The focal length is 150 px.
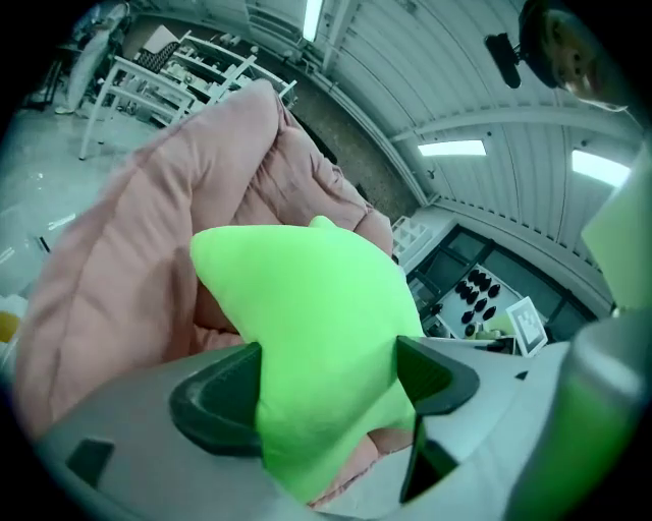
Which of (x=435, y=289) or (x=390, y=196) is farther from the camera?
(x=390, y=196)

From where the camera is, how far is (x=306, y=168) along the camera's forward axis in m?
0.329

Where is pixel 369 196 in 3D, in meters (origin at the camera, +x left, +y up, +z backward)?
(-0.926, 1.565, -3.352)

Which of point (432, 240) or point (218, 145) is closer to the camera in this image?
point (218, 145)

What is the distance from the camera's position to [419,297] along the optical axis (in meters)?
2.857

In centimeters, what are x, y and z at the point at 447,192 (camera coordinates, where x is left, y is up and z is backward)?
(-262.0, 158.2, -273.6)

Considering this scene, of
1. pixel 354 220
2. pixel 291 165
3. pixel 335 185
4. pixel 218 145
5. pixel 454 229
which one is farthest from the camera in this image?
pixel 454 229

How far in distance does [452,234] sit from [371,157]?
2491mm

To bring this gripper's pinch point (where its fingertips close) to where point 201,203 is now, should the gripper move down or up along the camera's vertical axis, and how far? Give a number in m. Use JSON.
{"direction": "up", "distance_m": 0.142}

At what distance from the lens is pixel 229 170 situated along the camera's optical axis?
0.198 meters

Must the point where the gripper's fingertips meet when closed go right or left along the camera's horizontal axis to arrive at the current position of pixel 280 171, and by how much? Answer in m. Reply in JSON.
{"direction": "left", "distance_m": 0.117}

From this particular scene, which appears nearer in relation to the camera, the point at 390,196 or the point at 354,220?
the point at 354,220

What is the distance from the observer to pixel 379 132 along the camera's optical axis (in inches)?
93.05

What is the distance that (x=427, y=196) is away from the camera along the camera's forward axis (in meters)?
3.272

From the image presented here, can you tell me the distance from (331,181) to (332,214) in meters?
0.089

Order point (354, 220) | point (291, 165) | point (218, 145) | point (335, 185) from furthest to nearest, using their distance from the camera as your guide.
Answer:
point (354, 220) → point (335, 185) → point (291, 165) → point (218, 145)

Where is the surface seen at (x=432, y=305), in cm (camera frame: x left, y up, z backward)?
(-190.8, -77.9, -249.2)

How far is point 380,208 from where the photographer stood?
138.66 inches

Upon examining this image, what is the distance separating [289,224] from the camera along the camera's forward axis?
0.386 meters

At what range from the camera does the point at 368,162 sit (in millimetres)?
2956

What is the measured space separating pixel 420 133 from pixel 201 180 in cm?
303.5

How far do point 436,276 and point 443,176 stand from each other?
2.050 meters

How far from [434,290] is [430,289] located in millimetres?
93

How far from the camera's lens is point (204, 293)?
231 mm

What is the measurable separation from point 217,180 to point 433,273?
3.512m

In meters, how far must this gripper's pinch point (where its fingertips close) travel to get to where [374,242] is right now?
0.444

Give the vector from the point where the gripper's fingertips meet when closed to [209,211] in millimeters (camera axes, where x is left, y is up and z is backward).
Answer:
(194, 135, -86)
